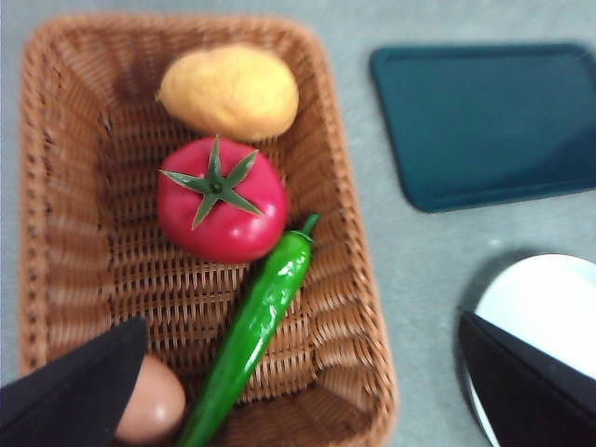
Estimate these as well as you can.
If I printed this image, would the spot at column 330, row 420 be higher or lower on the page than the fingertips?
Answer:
In the image, the spot at column 330, row 420 appears lower than the fingertips.
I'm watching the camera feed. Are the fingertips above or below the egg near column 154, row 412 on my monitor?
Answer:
In the camera image, the fingertips are above the egg near column 154, row 412.
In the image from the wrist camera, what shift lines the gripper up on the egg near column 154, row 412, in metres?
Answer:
Roughly 0.084 m to the left and 0.109 m down.
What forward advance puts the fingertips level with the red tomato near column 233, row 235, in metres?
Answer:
It's 0.124 m.
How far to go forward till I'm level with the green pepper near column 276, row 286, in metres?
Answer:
0.139 m along the approach axis.
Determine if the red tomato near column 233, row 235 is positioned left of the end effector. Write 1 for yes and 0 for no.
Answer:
1
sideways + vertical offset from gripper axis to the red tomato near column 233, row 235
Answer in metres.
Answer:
In the gripper's own frame, pointing the fingers straight at the red tomato near column 233, row 235 calls for a shift of 0.043 m to the left and 0.022 m down.
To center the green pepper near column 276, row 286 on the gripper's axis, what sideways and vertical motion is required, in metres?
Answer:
The in-plane displacement from the gripper axis to the green pepper near column 276, row 286 amounts to 0.020 m to the left and 0.064 m down.
